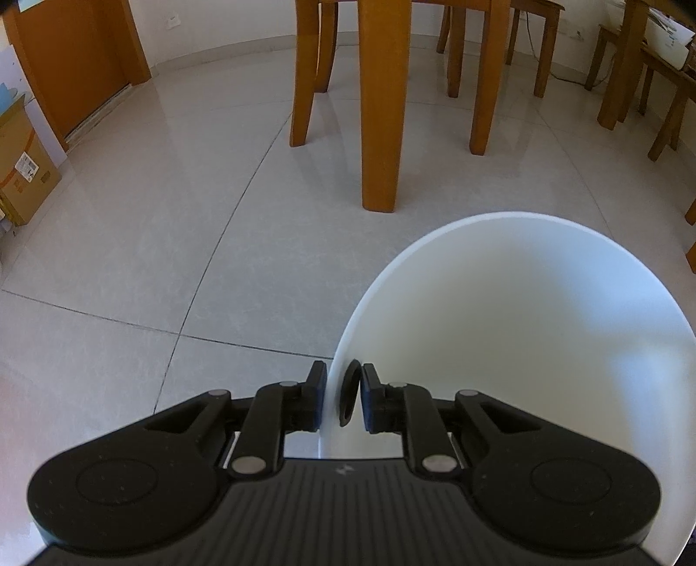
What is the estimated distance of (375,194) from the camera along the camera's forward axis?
0.517m

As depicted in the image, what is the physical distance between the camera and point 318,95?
834 mm

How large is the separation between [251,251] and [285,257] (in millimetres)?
62

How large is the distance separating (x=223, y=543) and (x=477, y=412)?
0.069 metres

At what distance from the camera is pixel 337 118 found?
740 mm

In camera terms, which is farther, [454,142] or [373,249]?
[454,142]

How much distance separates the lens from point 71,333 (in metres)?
0.444

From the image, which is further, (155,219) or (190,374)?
(155,219)

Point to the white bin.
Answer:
[522, 330]

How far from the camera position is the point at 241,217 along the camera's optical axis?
1.829 feet

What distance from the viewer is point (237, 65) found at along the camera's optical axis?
1.115m

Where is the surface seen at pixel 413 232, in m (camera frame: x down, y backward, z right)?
(-0.106, -0.517, 0.115)

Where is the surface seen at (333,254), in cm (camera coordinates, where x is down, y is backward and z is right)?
(-6.5, -49.8, -1.4)

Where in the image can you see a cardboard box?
(21, 170)

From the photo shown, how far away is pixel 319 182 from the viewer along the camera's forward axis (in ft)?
1.957

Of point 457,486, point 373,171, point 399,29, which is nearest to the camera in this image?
point 457,486

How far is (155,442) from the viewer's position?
2.45 inches

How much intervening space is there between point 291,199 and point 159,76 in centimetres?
154.3

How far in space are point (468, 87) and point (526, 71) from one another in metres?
0.564
